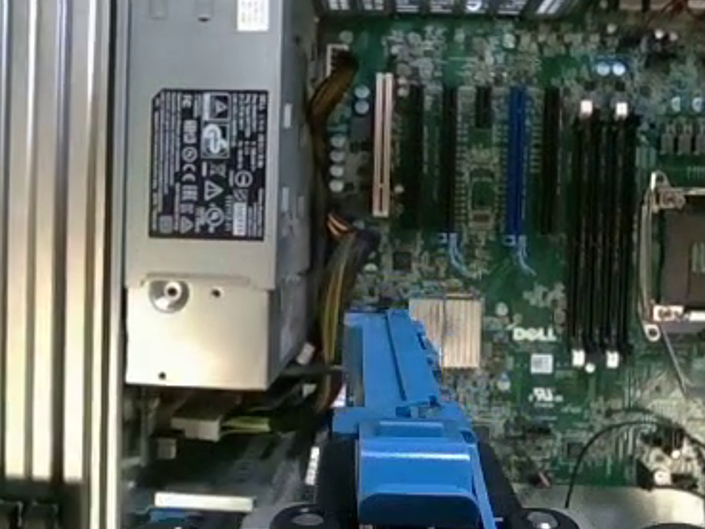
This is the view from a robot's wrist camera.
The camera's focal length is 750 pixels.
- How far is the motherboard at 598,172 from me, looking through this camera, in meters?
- Its depth is about 0.459m.
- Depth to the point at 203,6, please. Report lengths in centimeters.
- Looks like 32.0cm.
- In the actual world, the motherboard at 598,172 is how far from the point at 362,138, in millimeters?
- Close to 146mm.
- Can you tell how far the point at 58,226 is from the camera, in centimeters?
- Somewhere near 49.9cm.
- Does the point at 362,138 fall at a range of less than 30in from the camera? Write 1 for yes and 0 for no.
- 1
